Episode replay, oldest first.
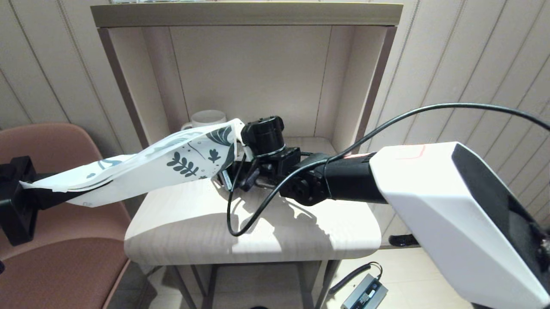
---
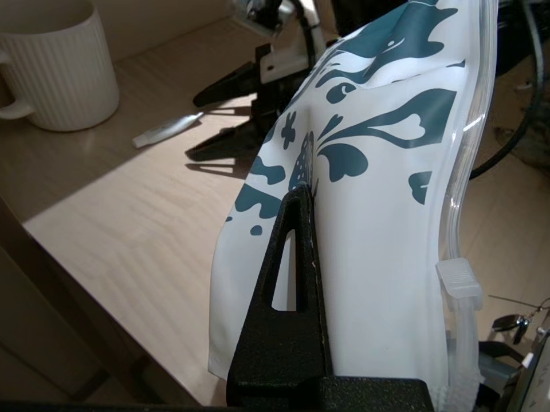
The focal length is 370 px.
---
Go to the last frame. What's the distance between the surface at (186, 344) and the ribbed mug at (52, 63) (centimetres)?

25.4cm

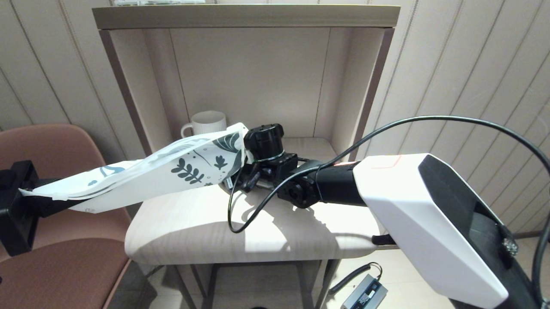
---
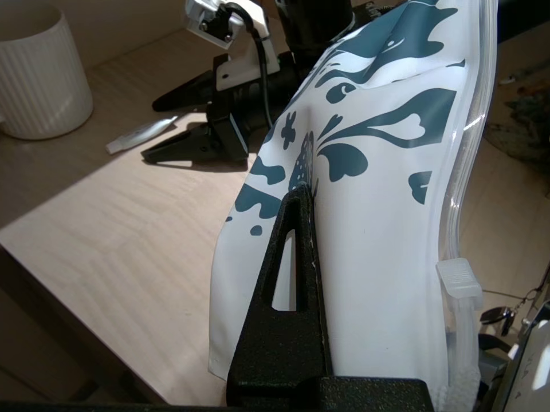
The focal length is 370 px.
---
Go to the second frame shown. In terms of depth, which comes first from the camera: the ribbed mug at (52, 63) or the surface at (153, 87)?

The ribbed mug at (52, 63)

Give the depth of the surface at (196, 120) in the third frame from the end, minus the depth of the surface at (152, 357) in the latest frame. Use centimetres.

14.3cm

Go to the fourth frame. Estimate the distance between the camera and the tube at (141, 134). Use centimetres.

35.7cm

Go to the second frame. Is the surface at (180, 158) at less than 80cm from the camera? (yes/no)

Yes

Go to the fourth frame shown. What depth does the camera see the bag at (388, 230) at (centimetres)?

8.3cm

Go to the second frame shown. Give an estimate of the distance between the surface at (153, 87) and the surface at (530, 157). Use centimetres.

159.4cm

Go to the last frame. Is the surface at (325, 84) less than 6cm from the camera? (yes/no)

No

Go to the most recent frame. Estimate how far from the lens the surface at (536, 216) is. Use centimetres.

129.2cm

